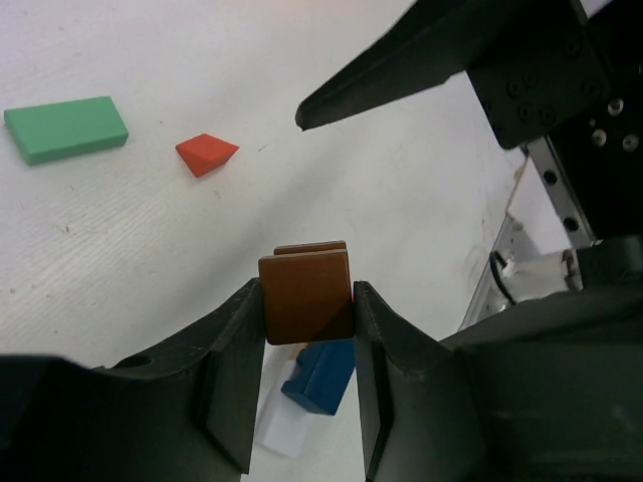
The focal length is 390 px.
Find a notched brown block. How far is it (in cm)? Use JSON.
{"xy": [306, 293], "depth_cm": 15.4}
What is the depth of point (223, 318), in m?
0.104
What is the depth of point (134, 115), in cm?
28.3
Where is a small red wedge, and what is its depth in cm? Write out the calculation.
Pixel: (206, 153)
Opposite edges: (185, 163), (225, 141)
Size in pixels = √((225 - 185)² + (163 - 141)²) = 46 px
Actual size ≈ 3.4 cm
Depth = focal length × actual size / size in pixels = 390 × 3.4 / 46 = 28.8 cm
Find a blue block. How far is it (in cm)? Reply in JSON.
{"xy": [322, 374], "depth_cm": 26.9}
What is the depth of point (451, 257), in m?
0.451
